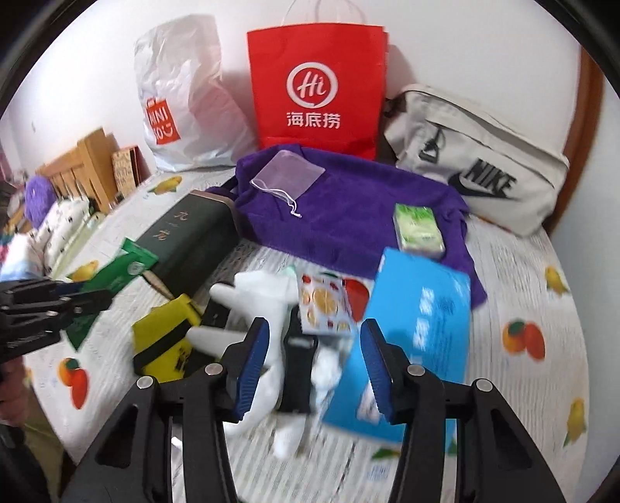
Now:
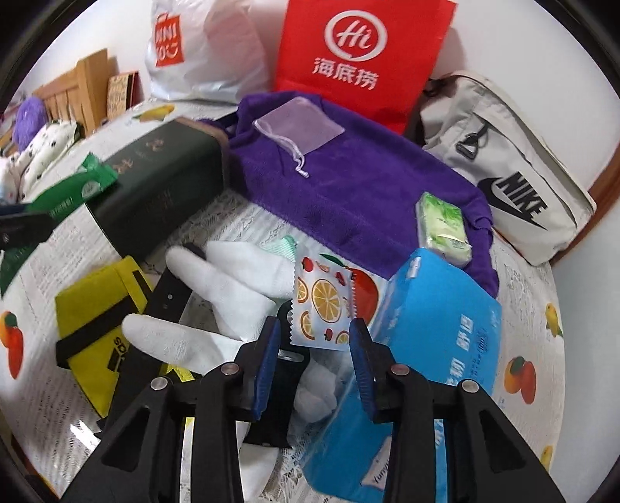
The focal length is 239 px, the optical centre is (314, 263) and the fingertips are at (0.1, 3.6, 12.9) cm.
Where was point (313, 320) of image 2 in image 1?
[316, 315]
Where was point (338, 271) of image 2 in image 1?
[332, 281]
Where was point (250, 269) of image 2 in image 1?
[268, 288]
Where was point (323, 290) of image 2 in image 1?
[321, 295]
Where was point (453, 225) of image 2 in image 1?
[425, 224]
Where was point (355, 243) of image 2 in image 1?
[342, 259]
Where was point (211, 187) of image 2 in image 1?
[229, 240]
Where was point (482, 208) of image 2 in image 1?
[453, 202]
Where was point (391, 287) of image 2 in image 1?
[373, 284]
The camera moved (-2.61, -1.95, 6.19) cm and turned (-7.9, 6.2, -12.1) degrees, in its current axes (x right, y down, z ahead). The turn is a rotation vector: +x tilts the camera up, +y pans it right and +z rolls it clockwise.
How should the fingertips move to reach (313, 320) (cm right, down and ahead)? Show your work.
Match in image 1: (316, 315)
Lens distortion: small
Without the rotation = (316, 315) rotated by (7.9, -6.2, 12.1) degrees = (283, 278)
Parallax in y = 278 - 320 = -42 px
Pixels from centre = 278 - 263 = 15 px
Depth = (focal length * move down - pixels from centre * move ahead) / parallax = (239 * (-1.95) - 15 * 6.19) / (-42) = (-466.05 - 92.85) / (-42) = -558.9 / (-42) = 13.3 cm
Right of the camera = (x - centre x) * depth / focal length = (313 - 314) * 13.3 / 239 = -0.1 cm
Down from the camera = (y - centre y) * depth / focal length = (320 - 263) * 13.3 / 239 = 3.2 cm
From the fingertips = (right, down, depth) - fingertips = (-0.1, 3.2, 13.3) - (0.1, 3.6, 12.9) = (-0.2, -0.4, 0.4) cm
Between the fingers? yes
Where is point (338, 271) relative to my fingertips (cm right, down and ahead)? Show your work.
Match in image 1: (332, 281)
Lens distortion: small
Without the rotation = (332, 281) rotated by (7.9, -6.2, 12.1) degrees = (306, 249)
Parallax in x = 306 - 338 = -32 px
Pixels from centre = 306 - 314 = -8 px
Depth = (focal length * move right - pixels from centre * move ahead) / parallax = (239 * (-2.61) - (-8) * 6.19) / (-32) = (-623.79 - (-49.52)) / (-32) = -574.27 / (-32) = 17.9 cm
Right of the camera = (x - centre x) * depth / focal length = (338 - 314) * 17.9 / 239 = 1.8 cm
Down from the camera = (y - centre y) * depth / focal length = (271 - 263) * 17.9 / 239 = 0.6 cm
From the fingertips = (right, down, depth) - fingertips = (1.8, 0.6, 17.9) - (0.1, 3.6, 12.9) = (1.7, -3.0, 5.0) cm
Between the fingers? no
